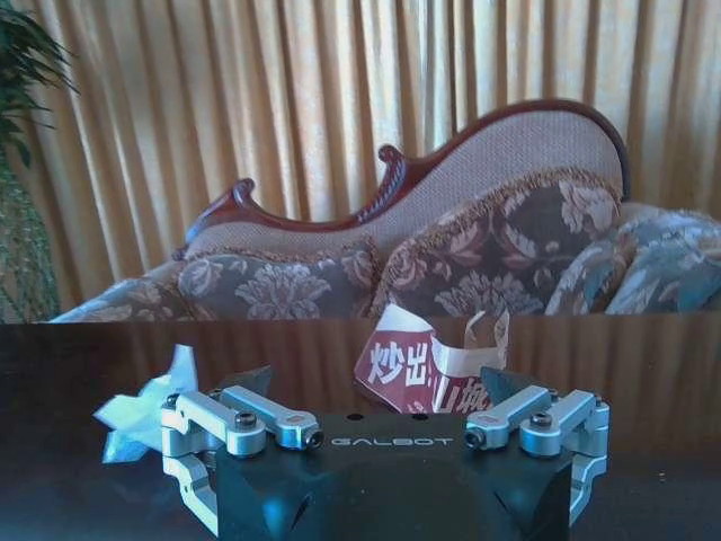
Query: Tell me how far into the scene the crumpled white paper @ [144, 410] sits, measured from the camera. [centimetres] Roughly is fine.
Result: 28 centimetres or so.
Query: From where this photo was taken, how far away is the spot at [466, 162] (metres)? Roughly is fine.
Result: About 1.52 metres.
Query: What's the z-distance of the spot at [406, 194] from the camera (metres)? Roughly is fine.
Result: Close to 1.61 metres.
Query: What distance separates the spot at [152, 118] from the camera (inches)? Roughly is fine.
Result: Looks like 87 inches.
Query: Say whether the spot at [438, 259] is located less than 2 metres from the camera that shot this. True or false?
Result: True
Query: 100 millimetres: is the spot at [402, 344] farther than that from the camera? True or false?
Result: True
